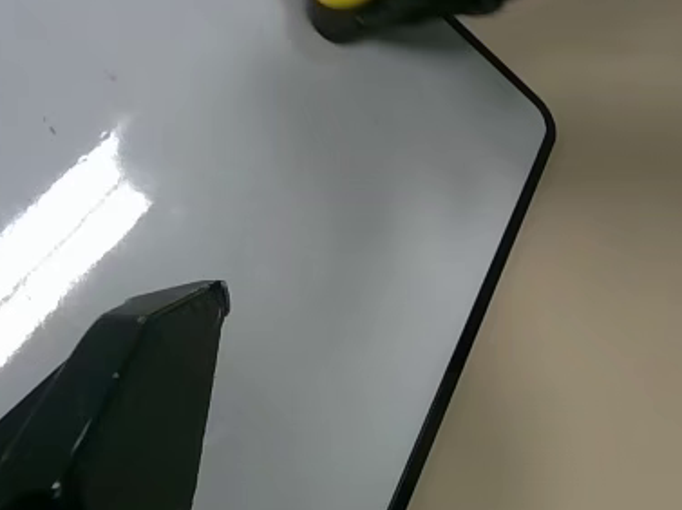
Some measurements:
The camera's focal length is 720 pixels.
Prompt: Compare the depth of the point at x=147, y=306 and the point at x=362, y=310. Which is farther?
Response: The point at x=362, y=310.

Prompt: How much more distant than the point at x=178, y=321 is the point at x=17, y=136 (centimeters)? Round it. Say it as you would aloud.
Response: Eight centimetres.

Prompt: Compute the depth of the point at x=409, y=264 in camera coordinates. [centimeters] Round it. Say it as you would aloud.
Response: Twenty-one centimetres.

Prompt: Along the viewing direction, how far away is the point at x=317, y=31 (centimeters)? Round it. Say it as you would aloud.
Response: Twenty-two centimetres.

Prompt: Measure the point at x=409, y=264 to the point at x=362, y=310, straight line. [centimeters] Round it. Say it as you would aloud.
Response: Two centimetres.

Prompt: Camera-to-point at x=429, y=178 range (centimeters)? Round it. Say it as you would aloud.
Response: Twenty-two centimetres.

